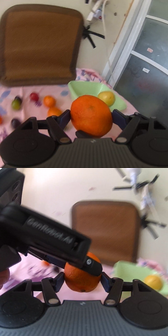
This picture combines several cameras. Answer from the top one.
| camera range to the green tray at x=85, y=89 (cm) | 38.0 |
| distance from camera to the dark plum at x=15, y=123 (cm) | 15.4 |
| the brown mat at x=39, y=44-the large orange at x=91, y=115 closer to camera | large orange |
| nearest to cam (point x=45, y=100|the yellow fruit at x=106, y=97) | point x=45, y=100 |
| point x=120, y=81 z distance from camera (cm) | 58.1 |
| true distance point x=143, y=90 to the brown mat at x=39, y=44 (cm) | 56.0 |
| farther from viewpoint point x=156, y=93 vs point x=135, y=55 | point x=135, y=55 |
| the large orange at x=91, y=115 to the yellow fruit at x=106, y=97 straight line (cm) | 21.8 |
